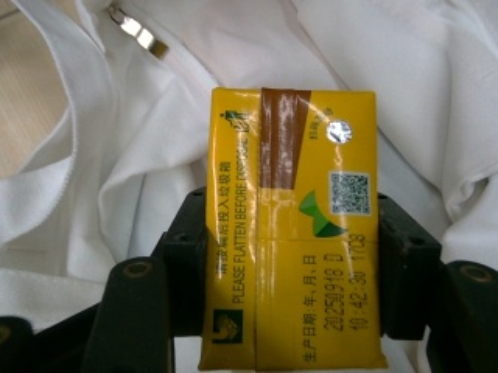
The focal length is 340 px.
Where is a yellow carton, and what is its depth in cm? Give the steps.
Position in the image: (291, 313)
Opposite edges: (209, 229), (377, 229)
Size in pixels = 377 - 209 = 168 px
Real size: about 3.6 cm
Depth = focal length * real size / size in pixels = 340 * 3.6 / 168 = 7.3 cm
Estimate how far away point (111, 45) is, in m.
0.163
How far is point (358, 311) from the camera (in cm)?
7.0
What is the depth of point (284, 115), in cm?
7.4
